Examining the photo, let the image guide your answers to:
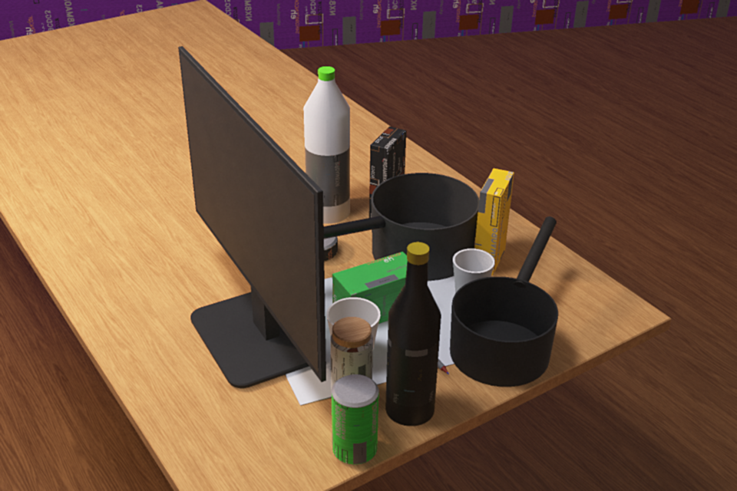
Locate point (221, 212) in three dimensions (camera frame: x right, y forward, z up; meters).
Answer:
(-0.244, 1.565, 0.054)

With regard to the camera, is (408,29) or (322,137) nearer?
(322,137)

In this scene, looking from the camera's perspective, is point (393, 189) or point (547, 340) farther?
point (393, 189)

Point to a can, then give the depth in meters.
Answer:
(355, 419), 1.305 meters

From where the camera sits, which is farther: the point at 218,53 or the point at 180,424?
the point at 218,53

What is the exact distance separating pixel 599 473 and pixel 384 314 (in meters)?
0.859

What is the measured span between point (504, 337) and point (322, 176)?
488mm

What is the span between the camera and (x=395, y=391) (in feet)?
4.587

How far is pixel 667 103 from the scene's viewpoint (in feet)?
12.427

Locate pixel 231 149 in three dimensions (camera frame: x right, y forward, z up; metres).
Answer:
(-0.207, 1.426, 0.144)

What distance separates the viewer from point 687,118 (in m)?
3.683

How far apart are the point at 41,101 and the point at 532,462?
1469 mm

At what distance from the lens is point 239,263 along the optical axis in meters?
1.552

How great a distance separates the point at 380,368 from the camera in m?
1.529

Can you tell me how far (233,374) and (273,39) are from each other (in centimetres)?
289.3

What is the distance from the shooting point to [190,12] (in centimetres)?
282.5

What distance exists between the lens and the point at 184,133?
219.3 cm

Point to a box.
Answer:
(494, 214)

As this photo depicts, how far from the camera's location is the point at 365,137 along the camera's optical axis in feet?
7.172
